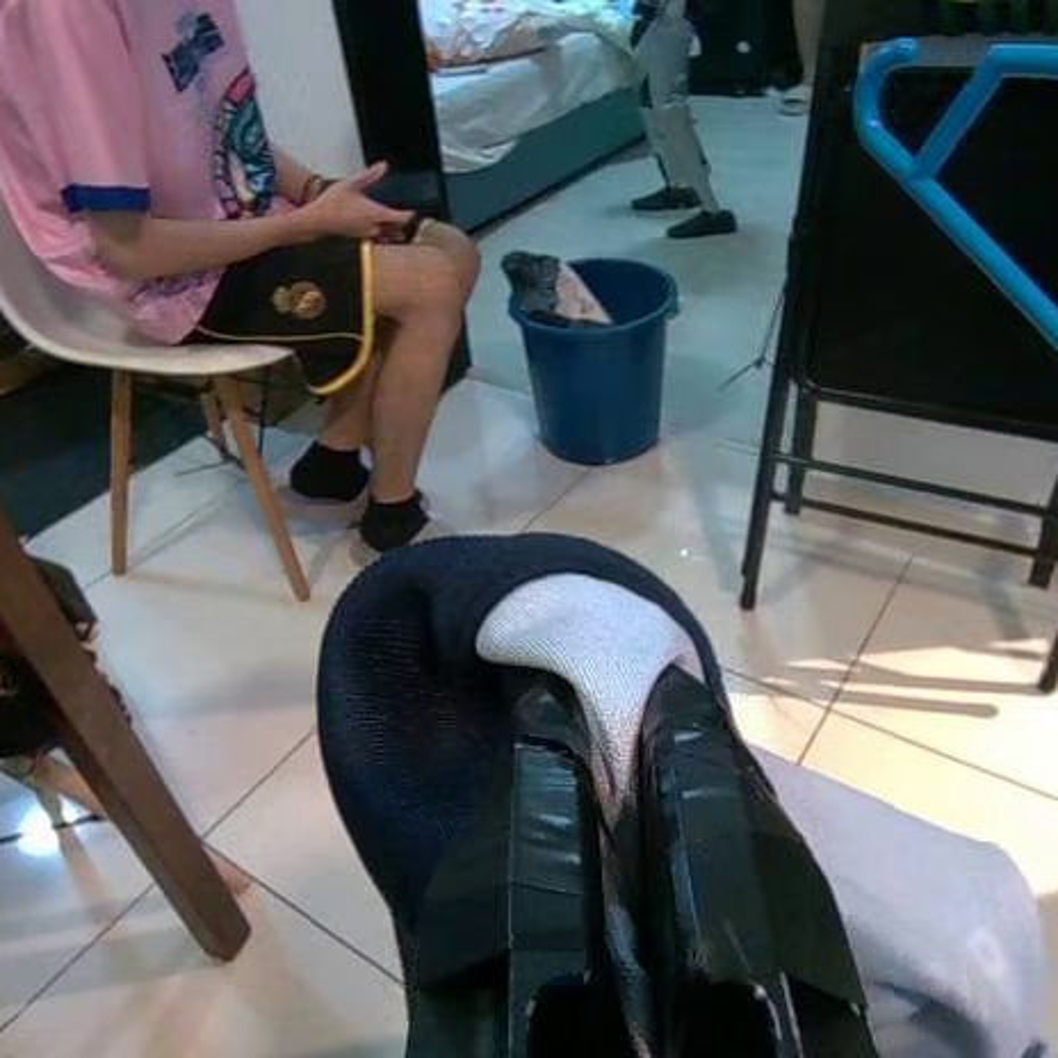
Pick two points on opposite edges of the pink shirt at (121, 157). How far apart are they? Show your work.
Real size ≈ 31.7 cm
Endpoints: (3, 190), (261, 120)
Apparent size = sqrt((261 - 3)^2 + (190 - 120)^2) = 267 px
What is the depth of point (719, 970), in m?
0.06
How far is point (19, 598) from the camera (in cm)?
63.5
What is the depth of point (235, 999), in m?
0.88
